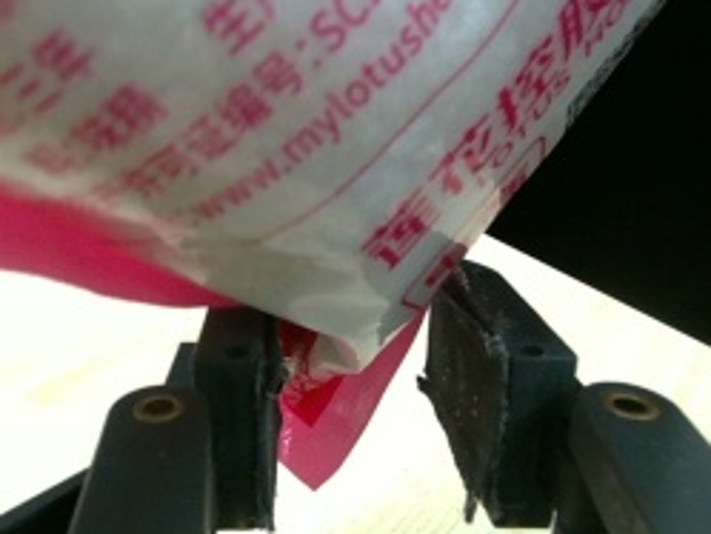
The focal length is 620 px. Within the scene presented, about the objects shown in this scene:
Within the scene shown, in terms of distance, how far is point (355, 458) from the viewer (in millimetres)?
184

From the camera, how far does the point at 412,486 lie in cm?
18.0

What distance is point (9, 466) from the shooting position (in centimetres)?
14.8

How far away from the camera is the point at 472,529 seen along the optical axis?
173 millimetres

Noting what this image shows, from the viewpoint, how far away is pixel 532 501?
3.17 inches

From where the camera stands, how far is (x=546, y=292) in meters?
0.308

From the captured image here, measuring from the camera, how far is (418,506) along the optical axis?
17.5 centimetres

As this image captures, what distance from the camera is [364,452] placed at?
187 millimetres

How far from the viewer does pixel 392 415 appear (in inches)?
8.05

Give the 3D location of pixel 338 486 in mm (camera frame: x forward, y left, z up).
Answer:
(172, 5, -61)
